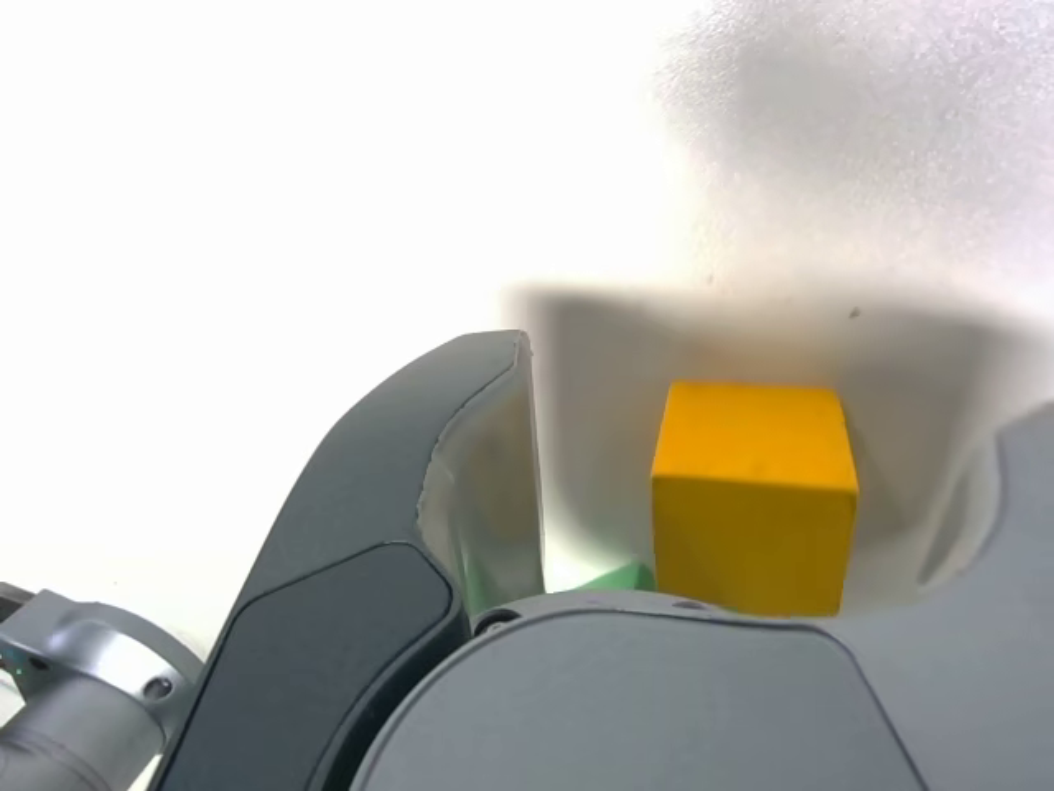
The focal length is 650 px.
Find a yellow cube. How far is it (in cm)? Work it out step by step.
Pixel: (751, 470)
Opposite edges: (653, 496), (856, 503)
Span in the image = √((856 − 653)² + (503 − 496)²) = 203 px
Actual span ≈ 3.9 cm
Depth = focal length × actual span / span in the image = 650 × 3.9 / 203 = 12.5 cm
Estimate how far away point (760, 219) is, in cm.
14.0
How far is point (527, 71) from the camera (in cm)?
13.9
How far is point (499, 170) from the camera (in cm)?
15.2
